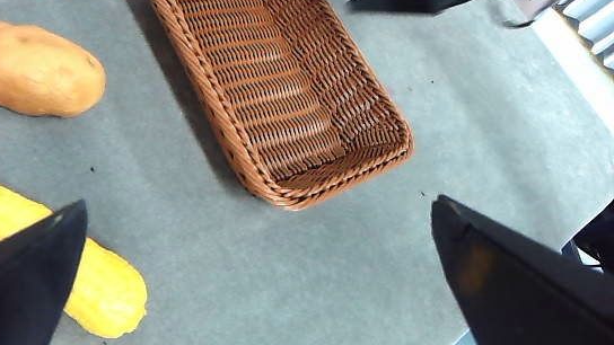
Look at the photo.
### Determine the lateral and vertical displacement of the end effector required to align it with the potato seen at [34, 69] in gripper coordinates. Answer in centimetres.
You'd move 15.5 centimetres left and 2.4 centimetres down.

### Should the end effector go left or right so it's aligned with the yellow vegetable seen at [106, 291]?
Left, as far as I can tell.

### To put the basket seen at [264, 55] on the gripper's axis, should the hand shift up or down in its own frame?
It's down in the gripper's frame.

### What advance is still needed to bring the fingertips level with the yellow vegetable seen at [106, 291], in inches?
Close to 5.3 inches.

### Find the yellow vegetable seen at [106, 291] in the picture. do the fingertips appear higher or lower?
The fingertips are higher in the picture.

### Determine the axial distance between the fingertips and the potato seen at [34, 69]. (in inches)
Around 8.8 inches forward.

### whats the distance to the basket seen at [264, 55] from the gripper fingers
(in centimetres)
40.9 centimetres.

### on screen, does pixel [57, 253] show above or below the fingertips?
Pixel [57, 253] appears below the fingertips in the photo.

